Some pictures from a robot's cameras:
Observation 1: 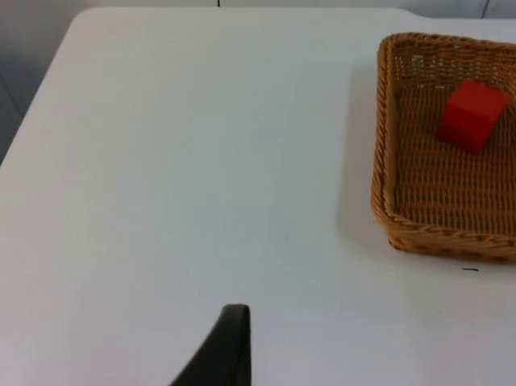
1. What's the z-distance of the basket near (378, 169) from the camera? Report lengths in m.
Seen from the camera, the basket near (378, 169) lies at a depth of 0.444 meters.
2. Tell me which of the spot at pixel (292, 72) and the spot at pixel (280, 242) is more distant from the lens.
Of the spot at pixel (292, 72) and the spot at pixel (280, 242), the more remote from the camera is the spot at pixel (292, 72).
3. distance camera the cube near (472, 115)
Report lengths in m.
Along the camera's viewing axis, the cube near (472, 115) is 0.488 meters out.
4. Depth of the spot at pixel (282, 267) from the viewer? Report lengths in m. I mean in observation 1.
The camera is separated from the spot at pixel (282, 267) by 0.455 meters.
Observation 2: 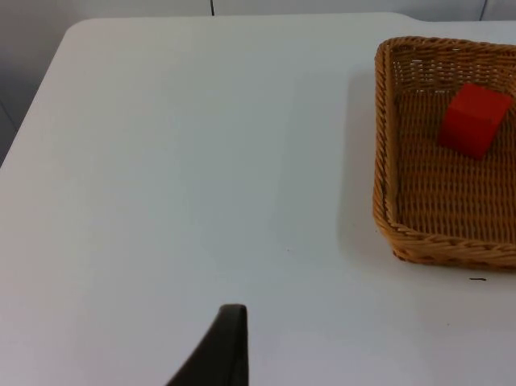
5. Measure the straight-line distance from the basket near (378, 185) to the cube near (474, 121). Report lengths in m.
The distance from the basket near (378, 185) to the cube near (474, 121) is 0.130 meters.
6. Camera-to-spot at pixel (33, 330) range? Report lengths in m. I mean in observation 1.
The camera's distance to the spot at pixel (33, 330) comes out to 0.418 meters.
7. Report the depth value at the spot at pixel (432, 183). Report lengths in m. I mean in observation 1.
Relative to the camera, the spot at pixel (432, 183) sits at a depth of 0.498 meters.
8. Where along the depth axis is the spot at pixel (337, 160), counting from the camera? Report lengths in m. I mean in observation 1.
Measured from the camera, the spot at pixel (337, 160) is 0.539 meters away.
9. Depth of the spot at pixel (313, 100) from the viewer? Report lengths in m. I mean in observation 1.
The spot at pixel (313, 100) appears at a camera distance of 0.601 meters.
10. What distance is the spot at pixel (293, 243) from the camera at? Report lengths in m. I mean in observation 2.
The z-distance from the camera to the spot at pixel (293, 243) is 0.466 meters.
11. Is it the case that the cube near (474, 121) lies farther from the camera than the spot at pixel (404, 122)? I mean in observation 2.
no
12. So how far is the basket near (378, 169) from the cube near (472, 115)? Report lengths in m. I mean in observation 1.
The 3D distance between the basket near (378, 169) and the cube near (472, 115) comes to 0.123 meters.
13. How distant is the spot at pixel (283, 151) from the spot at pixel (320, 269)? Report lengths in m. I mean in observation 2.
A string stretched from the spot at pixel (320, 269) to the spot at pixel (283, 151) would measure 0.155 meters.
